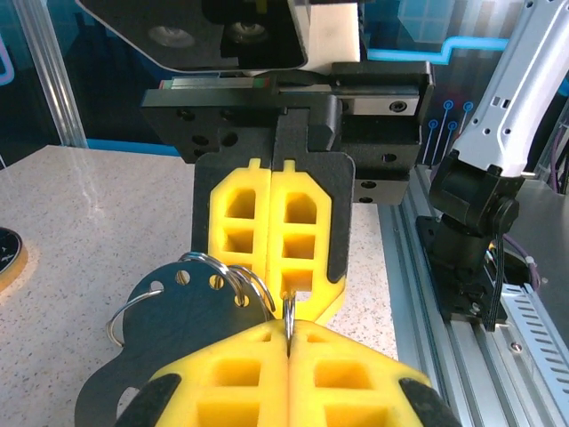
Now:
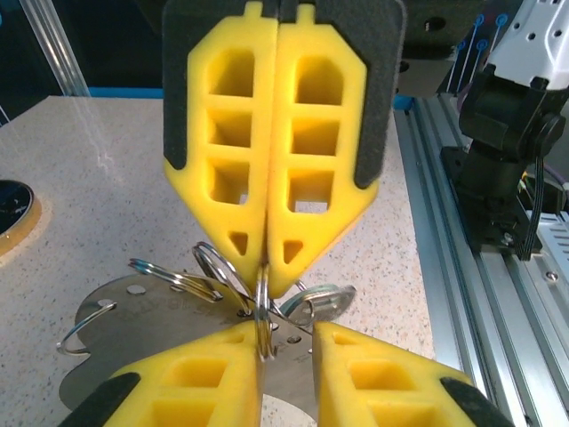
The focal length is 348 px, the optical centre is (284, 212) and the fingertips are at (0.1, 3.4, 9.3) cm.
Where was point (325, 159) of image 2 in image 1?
[306, 262]
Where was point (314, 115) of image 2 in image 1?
[297, 231]
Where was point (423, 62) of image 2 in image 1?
[386, 182]
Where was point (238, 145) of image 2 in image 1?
[244, 251]
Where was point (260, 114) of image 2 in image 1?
[259, 230]
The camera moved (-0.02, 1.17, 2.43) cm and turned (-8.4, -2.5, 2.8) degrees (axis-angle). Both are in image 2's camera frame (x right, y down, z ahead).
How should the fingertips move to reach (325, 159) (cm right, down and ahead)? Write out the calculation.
Match in image 1: (306, 262)
Lens distortion: small
With the camera's turn undone = (306, 262) rotated by (8.4, 2.5, -2.8) degrees = (322, 209)
Shift in y = 209 − 159 = 50 px
Pixels from centre = 209 − 212 = -3 px
Depth = (focal length × move down − pixels from centre × move ahead) ÷ shift = (348 × 1.17 − (-3) × 2.43) ÷ 50 = (407.16 − (-7.29)) ÷ 50 = 414.45 ÷ 50 = 8.3 cm
Right of the camera = (x − centre x) × depth ÷ focal length = (325 − 284) × 8.3 ÷ 348 = 1.0 cm
Down from the camera = (y − centre y) × depth ÷ focal length = (159 − 212) × 8.3 ÷ 348 = -1.3 cm
Offset = (right, down, depth) − fingertips = (1.0, -1.3, 8.3) − (0.1, 3.4, 9.3) = (0.9, -4.7, -1.0) cm
Between the fingers? no
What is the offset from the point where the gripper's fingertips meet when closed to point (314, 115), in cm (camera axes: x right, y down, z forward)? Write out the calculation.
Match in image 1: (297, 231)
Lens distortion: small
With the camera's turn undone = (297, 231) rotated by (8.4, 2.5, -2.8) degrees = (312, 179)
Shift in y = 179 − 115 = 64 px
Pixels from centre = 179 − 212 = -33 px
Depth = (focal length × move down − pixels from centre × move ahead) ÷ shift = (348 × 1.17 − (-33) × 2.43) ÷ 64 = (407.16 − (-80.19)) ÷ 64 = 487.35 ÷ 64 = 7.6 cm
Right of the camera = (x − centre x) × depth ÷ focal length = (314 − 284) × 7.6 ÷ 348 = 0.7 cm
Down from the camera = (y − centre y) × depth ÷ focal length = (115 − 212) × 7.6 ÷ 348 = -2.1 cm
Offset = (right, down, depth) − fingertips = (0.7, -2.1, 7.6) − (0.1, 3.4, 9.3) = (0.6, -5.5, -1.7) cm
Between the fingers? no
